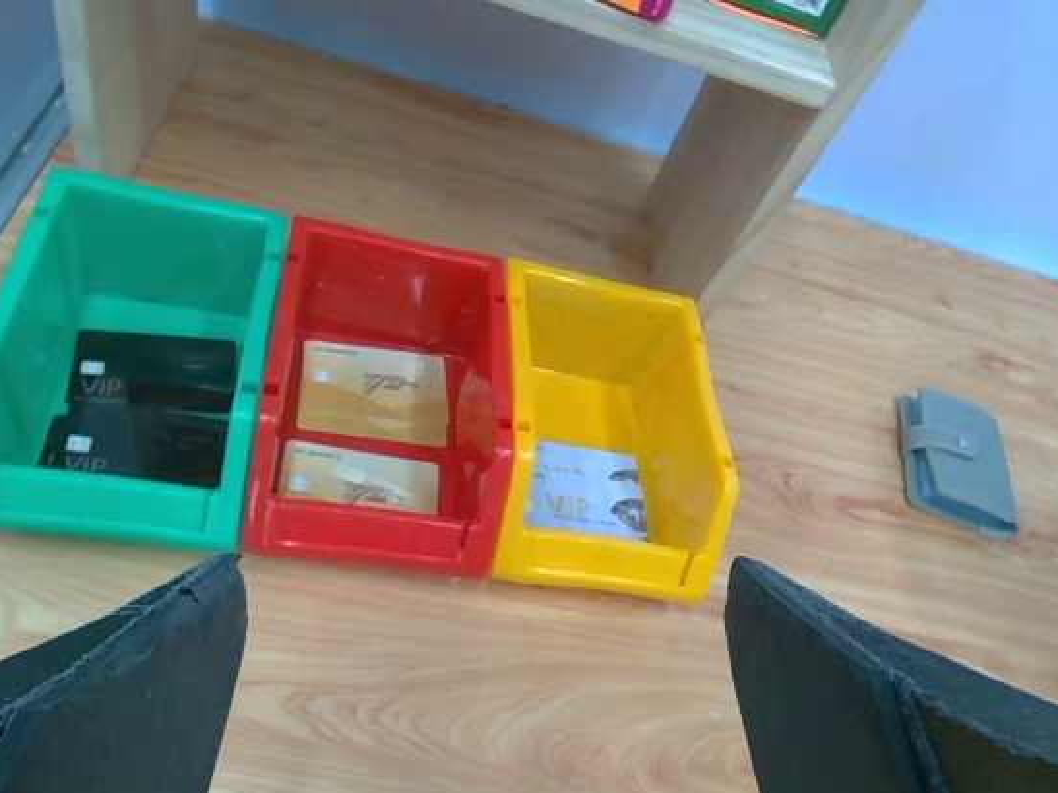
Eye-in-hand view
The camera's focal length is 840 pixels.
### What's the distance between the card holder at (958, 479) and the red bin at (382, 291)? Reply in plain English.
A string stretched from the card holder at (958, 479) to the red bin at (382, 291) would measure 407 millimeters.

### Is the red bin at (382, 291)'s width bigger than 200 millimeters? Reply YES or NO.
NO

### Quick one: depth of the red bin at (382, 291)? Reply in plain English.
The camera is separated from the red bin at (382, 291) by 485 millimeters.

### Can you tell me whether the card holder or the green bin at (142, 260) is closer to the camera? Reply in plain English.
Looking at the card holder and the green bin at (142, 260), what sits nearer the lens is the green bin.

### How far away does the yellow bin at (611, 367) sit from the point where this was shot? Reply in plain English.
Relative to the camera, the yellow bin at (611, 367) sits at a depth of 540 millimeters.

